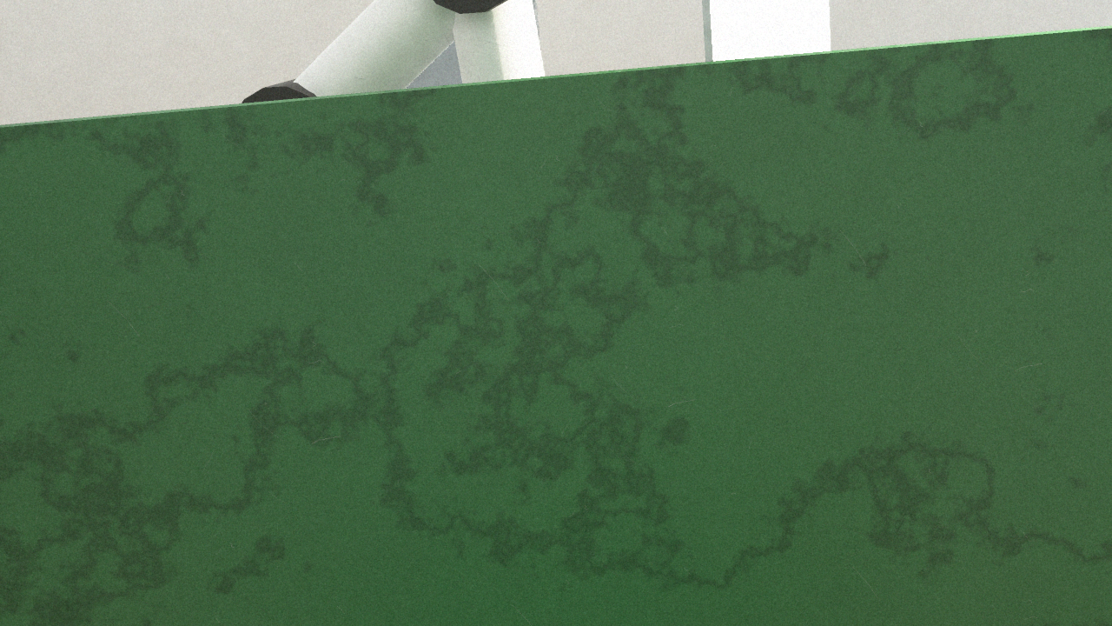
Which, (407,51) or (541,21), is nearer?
(407,51)

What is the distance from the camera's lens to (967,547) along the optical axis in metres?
1.07

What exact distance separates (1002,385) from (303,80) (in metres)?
0.67

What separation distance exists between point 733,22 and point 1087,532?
53.5 centimetres

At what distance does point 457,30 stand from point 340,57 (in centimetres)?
10.9

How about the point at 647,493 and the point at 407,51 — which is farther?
the point at 407,51

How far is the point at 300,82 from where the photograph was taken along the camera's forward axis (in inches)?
53.29

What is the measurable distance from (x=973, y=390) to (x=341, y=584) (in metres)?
0.46

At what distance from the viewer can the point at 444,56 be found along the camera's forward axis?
5.118 ft

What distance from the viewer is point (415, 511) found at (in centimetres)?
103.1

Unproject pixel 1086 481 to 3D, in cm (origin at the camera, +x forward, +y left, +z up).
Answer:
(106.7, -37.8, -12.0)

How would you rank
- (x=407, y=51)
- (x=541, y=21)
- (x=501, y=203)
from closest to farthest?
1. (x=501, y=203)
2. (x=407, y=51)
3. (x=541, y=21)

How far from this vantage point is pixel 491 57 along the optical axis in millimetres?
1297

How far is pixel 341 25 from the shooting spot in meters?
4.71

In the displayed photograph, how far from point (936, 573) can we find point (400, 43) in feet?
2.08

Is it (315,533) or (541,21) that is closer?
(315,533)

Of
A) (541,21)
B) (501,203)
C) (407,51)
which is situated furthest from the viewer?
(541,21)

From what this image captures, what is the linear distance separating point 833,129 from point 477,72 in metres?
0.41

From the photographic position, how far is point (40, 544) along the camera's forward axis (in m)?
1.01

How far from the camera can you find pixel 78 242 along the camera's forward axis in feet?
3.18

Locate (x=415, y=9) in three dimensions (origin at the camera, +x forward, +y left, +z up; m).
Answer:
(1.300, 0.122, 0.263)

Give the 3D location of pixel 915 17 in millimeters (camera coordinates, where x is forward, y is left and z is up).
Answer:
(4987, -1196, 982)

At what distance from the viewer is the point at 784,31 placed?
1406mm
